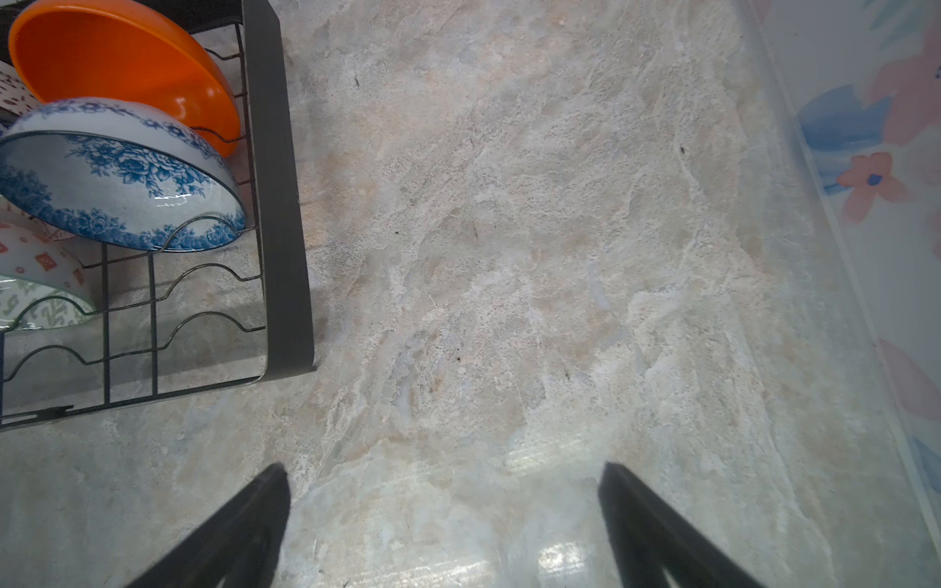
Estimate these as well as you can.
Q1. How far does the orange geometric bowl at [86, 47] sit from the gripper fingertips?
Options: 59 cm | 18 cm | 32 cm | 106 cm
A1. 32 cm

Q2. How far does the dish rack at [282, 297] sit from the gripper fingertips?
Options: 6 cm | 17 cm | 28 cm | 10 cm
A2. 17 cm

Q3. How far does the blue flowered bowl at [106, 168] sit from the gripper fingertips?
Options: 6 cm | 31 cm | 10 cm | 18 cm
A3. 31 cm

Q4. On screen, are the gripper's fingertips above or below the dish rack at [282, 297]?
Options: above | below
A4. below

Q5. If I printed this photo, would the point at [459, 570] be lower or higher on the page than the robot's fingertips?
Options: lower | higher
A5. lower

